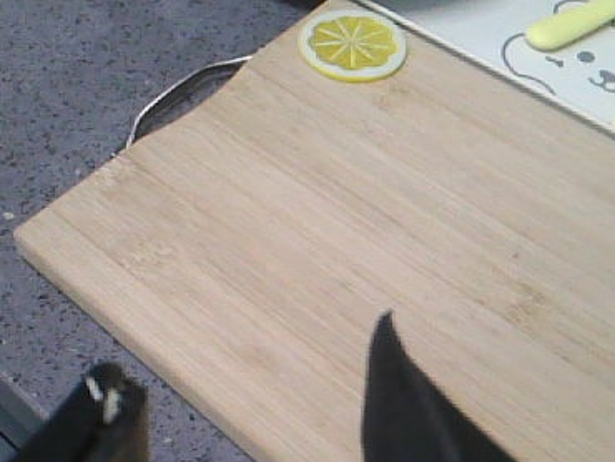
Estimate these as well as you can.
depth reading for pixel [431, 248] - 14.5 inches
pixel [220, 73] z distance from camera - 17.5 inches
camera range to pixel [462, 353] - 13.3 inches
